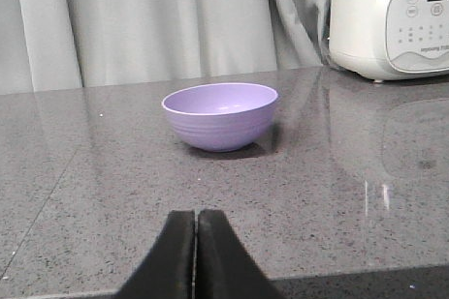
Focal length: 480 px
What's the spacing between the jaw tips and the small glossy lavender bowl at (218, 117)?
Answer: 15.1 inches
